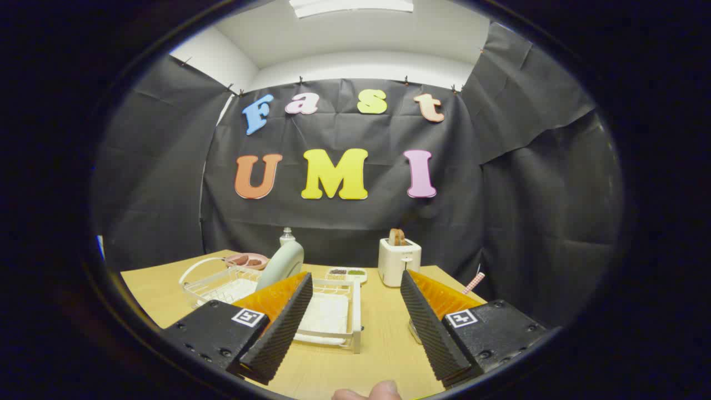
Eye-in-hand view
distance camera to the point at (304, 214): 34.4 inches
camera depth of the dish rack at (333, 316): 13.6 inches
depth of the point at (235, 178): 34.1 inches
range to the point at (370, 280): 25.2 inches
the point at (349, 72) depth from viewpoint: 39.1 inches
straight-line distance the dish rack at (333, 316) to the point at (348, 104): 46.3 inches
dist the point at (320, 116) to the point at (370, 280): 40.0 inches
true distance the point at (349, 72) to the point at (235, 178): 46.9 inches
